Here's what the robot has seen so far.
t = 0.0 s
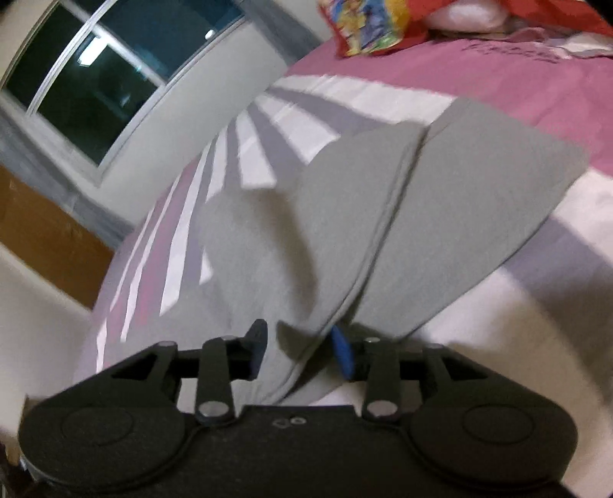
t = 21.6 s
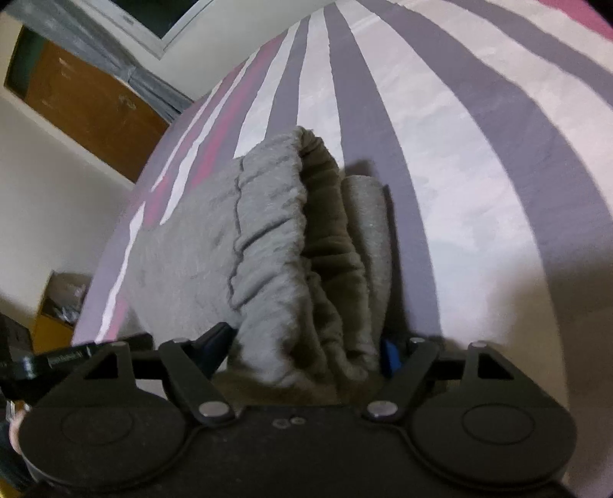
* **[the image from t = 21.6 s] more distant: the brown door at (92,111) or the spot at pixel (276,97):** The brown door at (92,111).
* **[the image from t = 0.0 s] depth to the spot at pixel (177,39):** 1.39 meters.
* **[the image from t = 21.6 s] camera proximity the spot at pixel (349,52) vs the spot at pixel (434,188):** The spot at pixel (434,188).
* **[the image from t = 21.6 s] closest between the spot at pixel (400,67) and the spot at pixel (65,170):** The spot at pixel (400,67).
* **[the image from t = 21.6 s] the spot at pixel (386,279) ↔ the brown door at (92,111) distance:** 2.64 meters.
